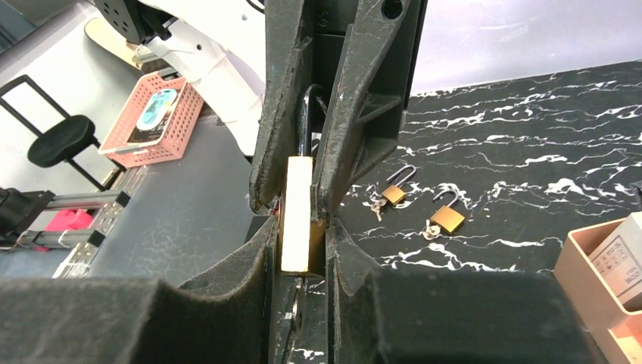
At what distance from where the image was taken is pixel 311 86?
5.61 inches

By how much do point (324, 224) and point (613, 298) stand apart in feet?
1.019

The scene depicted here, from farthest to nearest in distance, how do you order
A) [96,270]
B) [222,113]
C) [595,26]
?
1. [96,270]
2. [595,26]
3. [222,113]

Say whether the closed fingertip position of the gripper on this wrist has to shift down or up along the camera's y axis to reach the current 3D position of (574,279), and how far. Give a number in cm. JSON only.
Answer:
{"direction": "down", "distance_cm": 8.0}

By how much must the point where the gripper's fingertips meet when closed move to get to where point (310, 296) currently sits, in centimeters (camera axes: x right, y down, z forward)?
(-0.8, 14.2, 32.5)

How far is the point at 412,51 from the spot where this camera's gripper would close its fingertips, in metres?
0.096

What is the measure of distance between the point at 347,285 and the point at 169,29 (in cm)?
40.6

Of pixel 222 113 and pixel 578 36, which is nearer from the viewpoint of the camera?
pixel 222 113

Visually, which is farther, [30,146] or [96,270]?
[30,146]

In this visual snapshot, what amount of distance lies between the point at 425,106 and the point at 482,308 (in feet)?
2.176

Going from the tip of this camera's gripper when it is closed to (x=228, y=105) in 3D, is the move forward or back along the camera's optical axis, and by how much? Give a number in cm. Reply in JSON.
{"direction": "forward", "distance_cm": 29.3}

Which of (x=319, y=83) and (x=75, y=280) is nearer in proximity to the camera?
(x=75, y=280)

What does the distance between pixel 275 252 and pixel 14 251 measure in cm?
105.5

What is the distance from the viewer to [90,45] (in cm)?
212.8

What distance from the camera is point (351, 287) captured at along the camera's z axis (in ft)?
0.230

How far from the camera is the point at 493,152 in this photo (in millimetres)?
524

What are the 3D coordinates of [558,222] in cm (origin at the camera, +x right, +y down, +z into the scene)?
(30.8, 4.8, 42.2)

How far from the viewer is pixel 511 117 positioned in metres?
0.557

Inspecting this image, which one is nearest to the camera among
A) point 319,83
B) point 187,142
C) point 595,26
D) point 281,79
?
point 281,79

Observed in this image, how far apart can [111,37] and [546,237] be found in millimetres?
2591

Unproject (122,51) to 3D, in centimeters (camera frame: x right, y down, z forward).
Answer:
(-133.7, -89.3, 217.7)

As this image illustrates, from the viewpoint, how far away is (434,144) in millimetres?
576

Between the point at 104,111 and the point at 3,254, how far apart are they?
5.408 feet

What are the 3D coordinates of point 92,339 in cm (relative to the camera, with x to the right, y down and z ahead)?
(-2.1, 1.4, 3.0)

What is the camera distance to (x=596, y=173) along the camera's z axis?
447 millimetres

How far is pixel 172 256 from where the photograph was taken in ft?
2.031

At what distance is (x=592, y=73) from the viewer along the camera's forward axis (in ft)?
1.831
